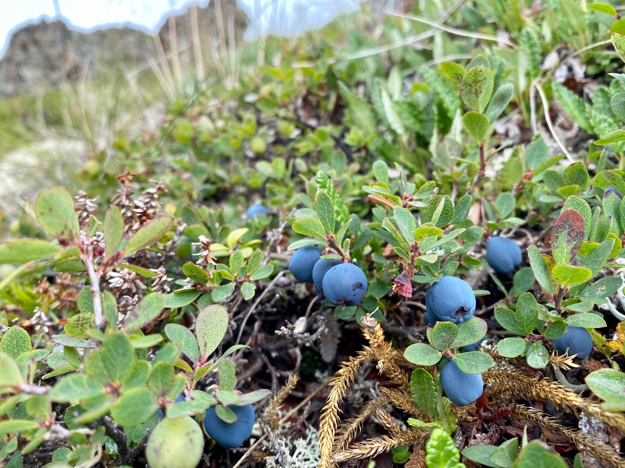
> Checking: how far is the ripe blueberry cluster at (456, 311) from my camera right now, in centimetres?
9.9 cm
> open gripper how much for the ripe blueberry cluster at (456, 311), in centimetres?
1.2 cm
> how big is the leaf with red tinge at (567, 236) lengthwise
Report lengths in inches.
0.4 in
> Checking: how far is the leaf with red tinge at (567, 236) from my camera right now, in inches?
3.9 in
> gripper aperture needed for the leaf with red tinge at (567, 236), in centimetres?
0.7 cm
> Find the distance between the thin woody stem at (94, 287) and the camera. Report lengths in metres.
0.085 m
